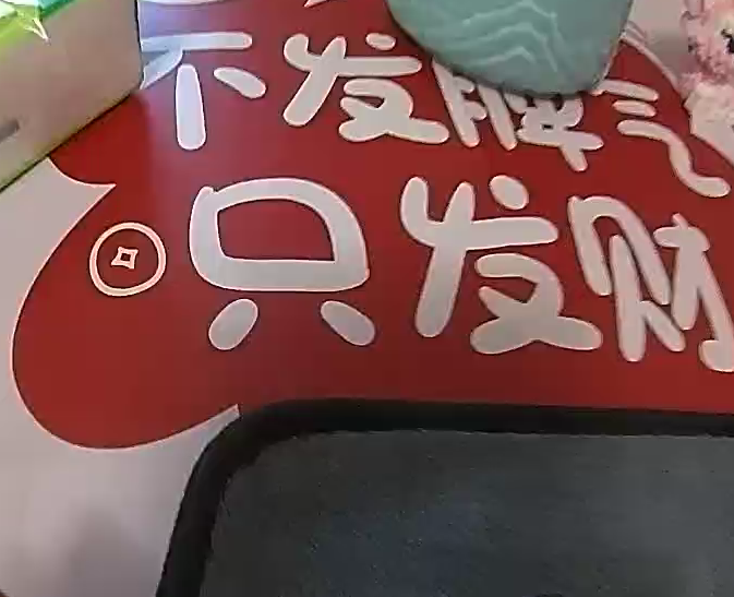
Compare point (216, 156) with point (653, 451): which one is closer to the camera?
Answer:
point (653, 451)
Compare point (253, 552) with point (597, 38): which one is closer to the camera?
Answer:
point (253, 552)
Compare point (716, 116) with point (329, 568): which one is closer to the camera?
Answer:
point (329, 568)
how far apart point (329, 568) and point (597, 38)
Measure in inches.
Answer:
9.6
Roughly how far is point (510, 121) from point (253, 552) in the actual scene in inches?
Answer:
8.4
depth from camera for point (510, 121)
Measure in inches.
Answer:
11.1
